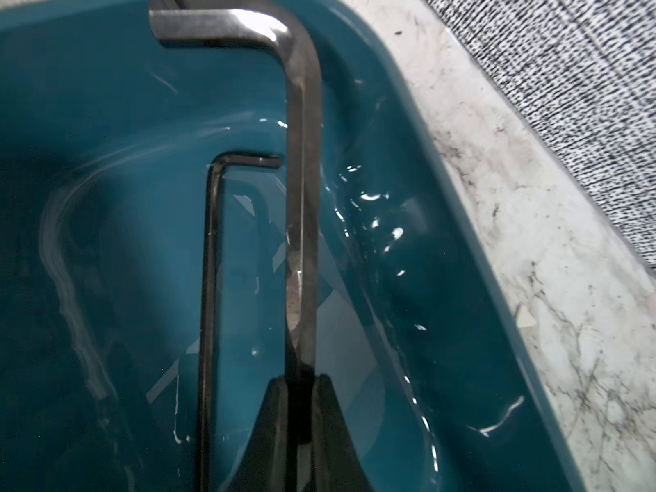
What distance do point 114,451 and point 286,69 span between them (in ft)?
0.51

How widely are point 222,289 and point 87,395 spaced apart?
6.8 cm

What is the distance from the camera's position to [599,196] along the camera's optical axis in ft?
0.71

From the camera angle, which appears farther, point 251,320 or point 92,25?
point 251,320

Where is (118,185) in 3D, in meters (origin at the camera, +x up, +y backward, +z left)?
(0.025, -0.115, 0.095)

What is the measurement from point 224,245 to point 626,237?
11.08 inches

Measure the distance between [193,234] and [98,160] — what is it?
0.05 meters

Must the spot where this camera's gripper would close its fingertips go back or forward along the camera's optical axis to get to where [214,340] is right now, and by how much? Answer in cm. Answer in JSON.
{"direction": "forward", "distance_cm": 3.1}

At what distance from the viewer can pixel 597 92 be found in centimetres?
19.8

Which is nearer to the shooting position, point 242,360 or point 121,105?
point 121,105

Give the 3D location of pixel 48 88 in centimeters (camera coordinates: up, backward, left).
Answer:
(4.5, -7.5, 8.6)

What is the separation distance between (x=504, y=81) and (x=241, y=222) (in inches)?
8.36

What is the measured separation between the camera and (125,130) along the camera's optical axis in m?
0.11

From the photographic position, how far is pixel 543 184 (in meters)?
0.22

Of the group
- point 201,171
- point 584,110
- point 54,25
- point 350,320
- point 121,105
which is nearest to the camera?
point 54,25

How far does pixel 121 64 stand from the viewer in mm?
83

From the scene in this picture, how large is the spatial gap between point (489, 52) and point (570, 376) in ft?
0.70

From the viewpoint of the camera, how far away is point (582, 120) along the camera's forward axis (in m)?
0.21

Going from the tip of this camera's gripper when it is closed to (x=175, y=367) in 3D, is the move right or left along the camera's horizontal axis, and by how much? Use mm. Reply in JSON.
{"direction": "left", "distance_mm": 61}

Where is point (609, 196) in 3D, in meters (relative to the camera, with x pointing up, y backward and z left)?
(0.033, -0.216, -0.197)

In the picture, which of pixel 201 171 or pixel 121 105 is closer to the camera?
pixel 121 105

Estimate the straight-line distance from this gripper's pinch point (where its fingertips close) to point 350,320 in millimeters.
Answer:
60

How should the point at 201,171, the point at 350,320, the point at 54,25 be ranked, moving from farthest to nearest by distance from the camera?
the point at 350,320, the point at 201,171, the point at 54,25

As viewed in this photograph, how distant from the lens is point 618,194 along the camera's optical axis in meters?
0.21

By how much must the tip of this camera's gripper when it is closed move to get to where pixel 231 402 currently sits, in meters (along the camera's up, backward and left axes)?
(-0.020, -0.032, 0.037)

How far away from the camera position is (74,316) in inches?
4.19

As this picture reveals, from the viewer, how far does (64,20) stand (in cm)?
6.6
